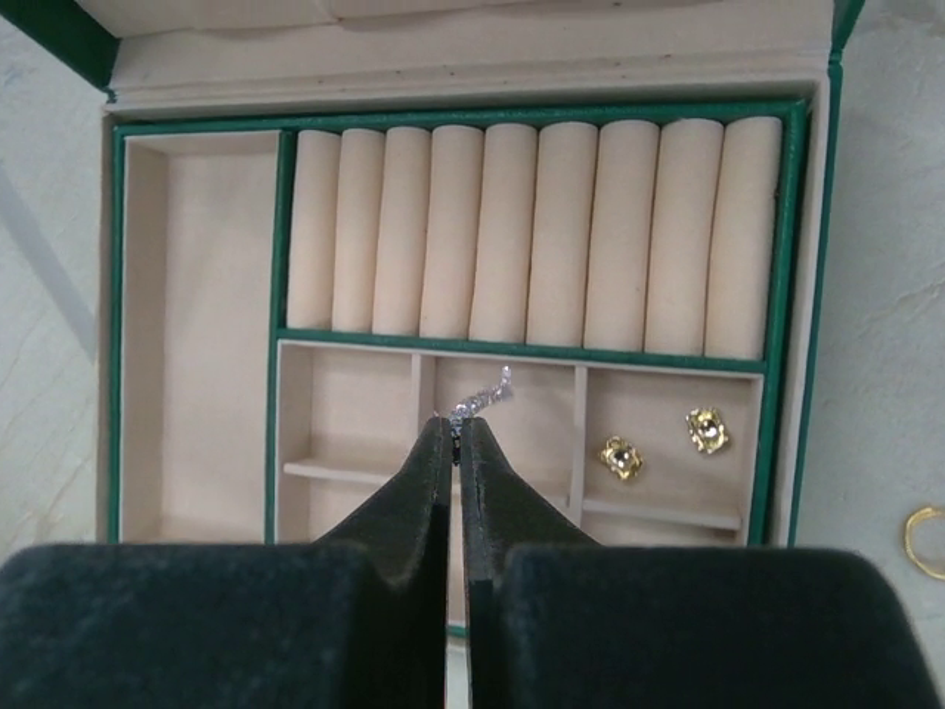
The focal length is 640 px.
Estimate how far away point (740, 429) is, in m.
0.177
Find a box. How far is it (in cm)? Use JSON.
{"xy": [262, 417], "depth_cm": 22.7}
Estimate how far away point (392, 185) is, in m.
0.193
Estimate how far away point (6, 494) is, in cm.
32.5
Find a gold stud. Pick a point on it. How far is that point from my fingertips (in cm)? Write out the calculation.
Where the fingertips would meet: pixel (456, 430), depth ≈ 15.0 cm
Gold stud: pixel (706, 427), depth ≈ 18.0 cm
Forward = object depth - fingertip depth = 18.0 - 15.0 = 3.0 cm
Right of the fingertips ≈ 7.0 cm
Down from the fingertips ≈ 0.2 cm
Distance = √(forward² + right² + down²) = √(3.0² + 7.0² + 0.2²) = 7.6 cm
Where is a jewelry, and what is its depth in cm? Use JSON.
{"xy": [932, 513], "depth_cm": 20.3}
